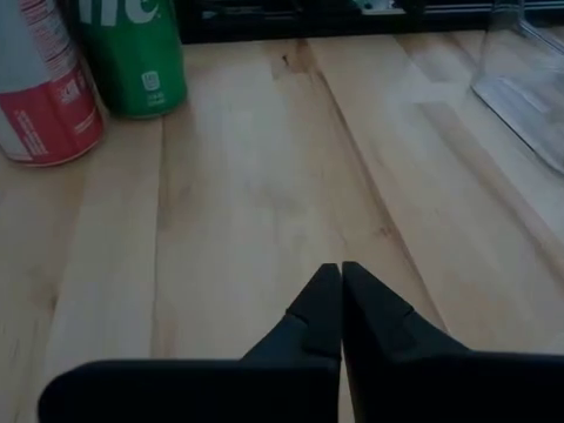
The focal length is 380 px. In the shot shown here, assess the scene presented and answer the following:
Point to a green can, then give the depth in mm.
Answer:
(132,59), 251 mm

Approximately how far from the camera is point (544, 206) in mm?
240

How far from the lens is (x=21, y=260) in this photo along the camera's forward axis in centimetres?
20.6

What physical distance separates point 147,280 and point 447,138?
0.764 ft

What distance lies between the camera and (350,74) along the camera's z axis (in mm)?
348

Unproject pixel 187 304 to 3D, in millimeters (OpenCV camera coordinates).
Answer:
(-47, 47, 190)

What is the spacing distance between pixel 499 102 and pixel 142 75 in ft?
0.946

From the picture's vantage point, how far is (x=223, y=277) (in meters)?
0.201

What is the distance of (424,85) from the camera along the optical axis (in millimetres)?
337

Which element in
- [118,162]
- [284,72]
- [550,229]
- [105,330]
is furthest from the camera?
[284,72]

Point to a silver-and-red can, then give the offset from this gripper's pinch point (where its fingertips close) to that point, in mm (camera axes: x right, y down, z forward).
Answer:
(26, 81), offset (-152, -90, 100)

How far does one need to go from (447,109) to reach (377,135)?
0.074 metres

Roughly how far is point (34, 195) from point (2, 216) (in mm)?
21

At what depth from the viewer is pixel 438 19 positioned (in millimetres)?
403

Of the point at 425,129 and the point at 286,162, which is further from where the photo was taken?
the point at 425,129

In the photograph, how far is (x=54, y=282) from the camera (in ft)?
0.648

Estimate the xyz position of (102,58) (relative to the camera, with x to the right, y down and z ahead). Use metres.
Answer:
(-0.117, -0.100, 0.252)

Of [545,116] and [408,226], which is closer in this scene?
[408,226]

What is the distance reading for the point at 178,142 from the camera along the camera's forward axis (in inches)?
10.91
